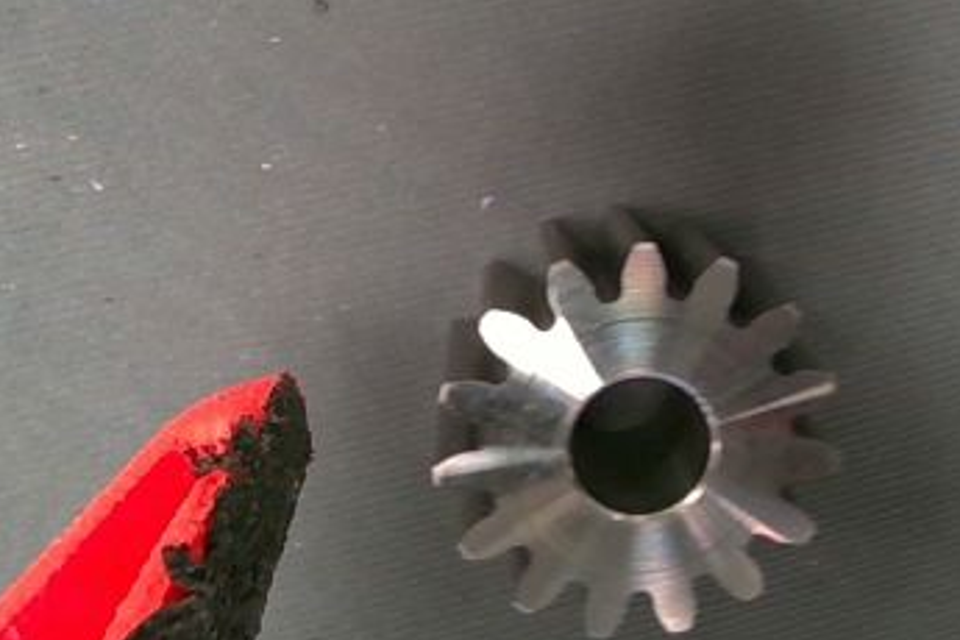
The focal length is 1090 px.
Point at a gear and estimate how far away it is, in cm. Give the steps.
Pixel: (638, 449)
Edges: (626, 254), (638, 591)
Span in the image = √((638 - 626)² + (591 - 254)²) = 337 px
True span ≈ 3.5 cm
Distance from the camera = focal length · true span / span in the image = 1090 · 3.5 / 337 = 11.3 cm
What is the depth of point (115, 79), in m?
0.119
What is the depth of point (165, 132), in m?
0.120
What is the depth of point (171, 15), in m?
0.119
